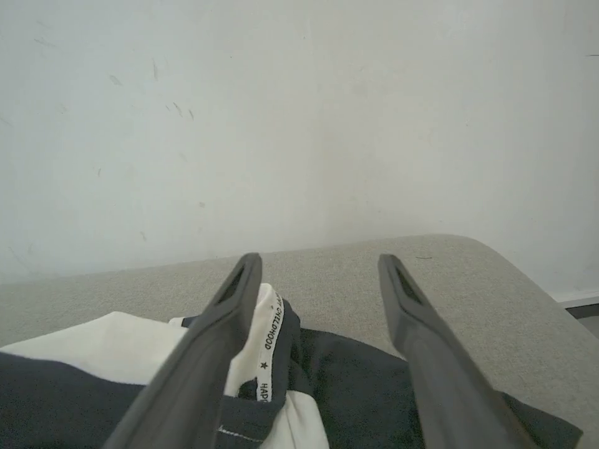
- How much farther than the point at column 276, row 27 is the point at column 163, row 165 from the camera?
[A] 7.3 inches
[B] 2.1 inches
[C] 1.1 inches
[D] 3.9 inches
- [D] 3.9 inches
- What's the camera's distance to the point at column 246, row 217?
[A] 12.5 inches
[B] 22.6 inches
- [B] 22.6 inches
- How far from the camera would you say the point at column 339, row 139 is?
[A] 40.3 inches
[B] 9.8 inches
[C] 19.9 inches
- [C] 19.9 inches
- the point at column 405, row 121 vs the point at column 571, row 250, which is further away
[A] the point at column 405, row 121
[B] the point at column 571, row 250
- [B] the point at column 571, row 250
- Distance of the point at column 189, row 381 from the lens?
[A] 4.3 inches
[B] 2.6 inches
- [B] 2.6 inches
